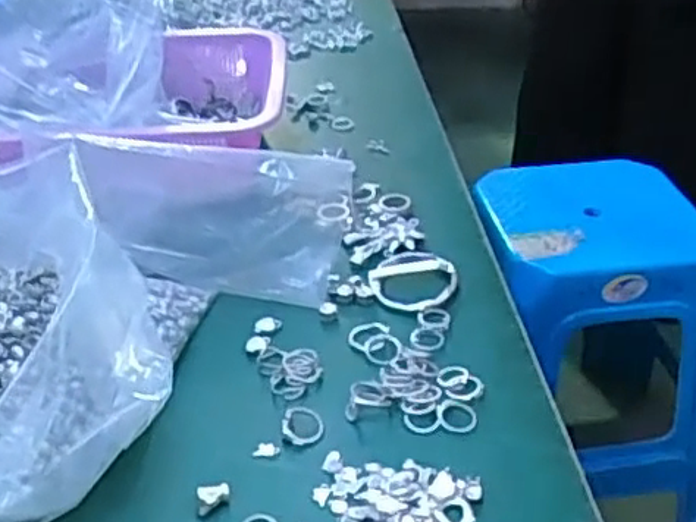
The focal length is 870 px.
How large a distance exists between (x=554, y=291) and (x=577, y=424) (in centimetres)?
47.2

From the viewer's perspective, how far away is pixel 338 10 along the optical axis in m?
1.101

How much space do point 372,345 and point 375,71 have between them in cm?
46.7

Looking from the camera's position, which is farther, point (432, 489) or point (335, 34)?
point (335, 34)

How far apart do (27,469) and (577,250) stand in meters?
0.765

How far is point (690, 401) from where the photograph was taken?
3.708 feet

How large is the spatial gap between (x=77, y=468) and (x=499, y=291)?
29.5 cm

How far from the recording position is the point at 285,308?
1.922 feet

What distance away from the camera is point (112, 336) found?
473 millimetres

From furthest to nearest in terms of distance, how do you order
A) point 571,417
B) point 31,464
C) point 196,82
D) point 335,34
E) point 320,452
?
point 571,417 > point 335,34 > point 196,82 > point 320,452 > point 31,464

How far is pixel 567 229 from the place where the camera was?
1.084m

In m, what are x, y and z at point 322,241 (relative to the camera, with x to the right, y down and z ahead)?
(-0.019, -0.015, 0.652)

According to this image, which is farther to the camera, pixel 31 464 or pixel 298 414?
pixel 298 414

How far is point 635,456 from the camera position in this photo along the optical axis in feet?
3.769

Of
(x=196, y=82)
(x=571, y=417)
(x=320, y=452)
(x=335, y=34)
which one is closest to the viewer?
(x=320, y=452)

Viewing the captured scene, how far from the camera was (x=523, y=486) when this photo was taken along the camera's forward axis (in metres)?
0.446

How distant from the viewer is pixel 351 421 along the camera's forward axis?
491 millimetres

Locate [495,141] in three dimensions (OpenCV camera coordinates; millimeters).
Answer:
(402, -325, 2364)

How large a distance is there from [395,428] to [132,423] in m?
0.143

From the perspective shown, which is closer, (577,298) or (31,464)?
(31,464)

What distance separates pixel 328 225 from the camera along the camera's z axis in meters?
0.666

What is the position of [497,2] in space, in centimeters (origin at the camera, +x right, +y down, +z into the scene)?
(46.4, -80.5, 270.7)

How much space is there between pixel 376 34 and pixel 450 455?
0.664m
